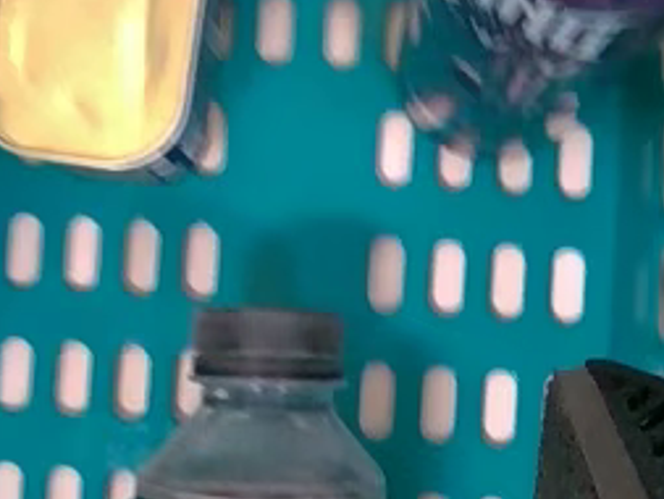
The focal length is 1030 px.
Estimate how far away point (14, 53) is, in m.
0.263
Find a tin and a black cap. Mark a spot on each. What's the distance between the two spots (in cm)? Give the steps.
Tin: at (106, 9), depth ≈ 26.3 cm
Black cap: at (240, 340), depth ≈ 25.1 cm
Gap across the image ≈ 9.2 cm
Depth gap = 26.3 - 25.1 = 1.2 cm
Straight-line distance = √(gap across the image² + depth gap²) = √(9.2² + 1.2²) = 9.3 cm
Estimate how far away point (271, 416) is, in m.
0.253
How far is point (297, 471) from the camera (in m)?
0.243
